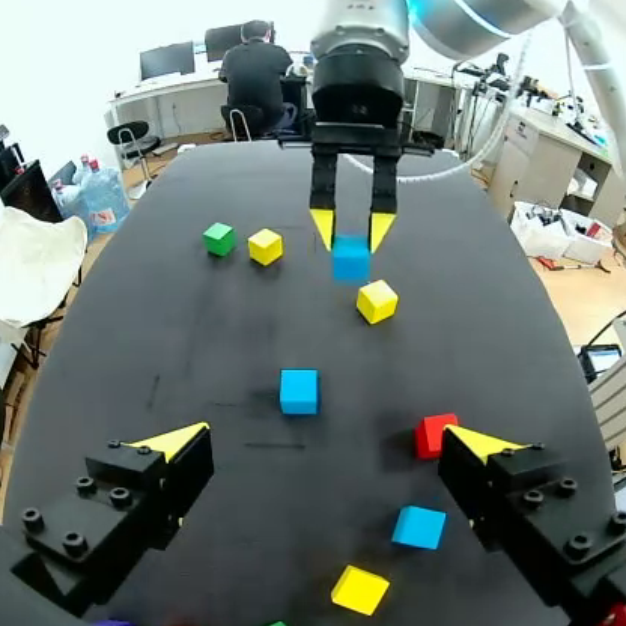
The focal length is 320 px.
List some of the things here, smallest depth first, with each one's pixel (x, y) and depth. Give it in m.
- red cube: [429, 434]; 0.234 m
- yellow cube: [376, 301]; 0.321 m
- yellow cube: [265, 246]; 0.372 m
- green cube: [218, 240]; 0.381 m
- plastic water bottle: [104, 199]; 1.494 m
- black chair: [133, 140]; 1.558 m
- black chair: [252, 119]; 1.585 m

